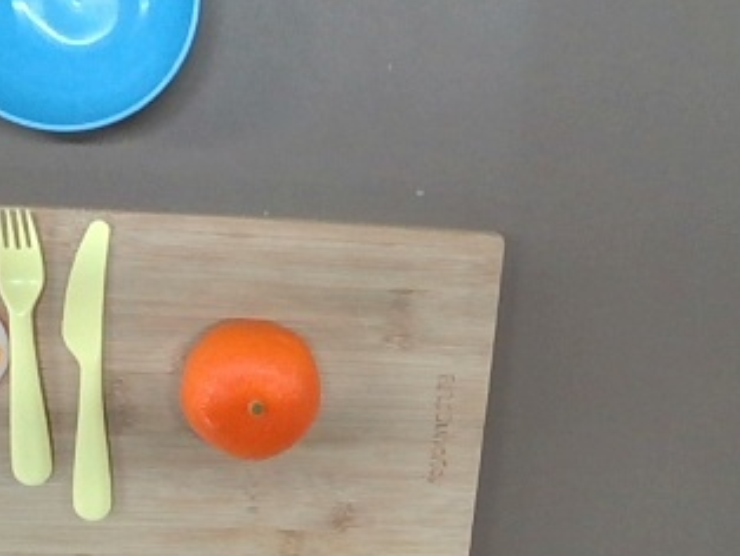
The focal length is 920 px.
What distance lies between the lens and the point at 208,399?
468 millimetres

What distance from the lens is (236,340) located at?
481mm

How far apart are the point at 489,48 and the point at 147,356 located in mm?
261

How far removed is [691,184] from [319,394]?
0.843 ft

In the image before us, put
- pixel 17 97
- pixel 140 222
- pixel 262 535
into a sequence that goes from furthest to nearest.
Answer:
pixel 262 535
pixel 140 222
pixel 17 97

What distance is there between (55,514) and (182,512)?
74mm

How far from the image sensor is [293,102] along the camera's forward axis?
0.511 m

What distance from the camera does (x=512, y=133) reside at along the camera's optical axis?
535 millimetres

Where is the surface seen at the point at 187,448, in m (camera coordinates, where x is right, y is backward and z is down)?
(-0.107, -0.525, 0.099)

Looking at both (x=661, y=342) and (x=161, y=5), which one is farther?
(x=661, y=342)

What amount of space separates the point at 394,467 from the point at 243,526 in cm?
9.7

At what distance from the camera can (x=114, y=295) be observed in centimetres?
50.1

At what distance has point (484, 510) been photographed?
57.9cm

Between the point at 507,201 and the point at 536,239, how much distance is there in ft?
0.095

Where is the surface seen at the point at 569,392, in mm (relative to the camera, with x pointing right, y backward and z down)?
(121, -572, 70)

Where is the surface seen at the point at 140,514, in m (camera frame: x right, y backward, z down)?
(-0.136, -0.529, 0.139)

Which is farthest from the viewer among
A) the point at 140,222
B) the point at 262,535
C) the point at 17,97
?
the point at 262,535

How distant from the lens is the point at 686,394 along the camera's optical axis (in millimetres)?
585

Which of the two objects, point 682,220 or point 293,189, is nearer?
point 293,189

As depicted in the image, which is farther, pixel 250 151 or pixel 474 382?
pixel 474 382

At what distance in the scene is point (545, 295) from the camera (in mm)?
557

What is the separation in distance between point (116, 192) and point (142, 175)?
1.7 centimetres

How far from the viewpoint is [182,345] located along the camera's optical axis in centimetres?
51.2
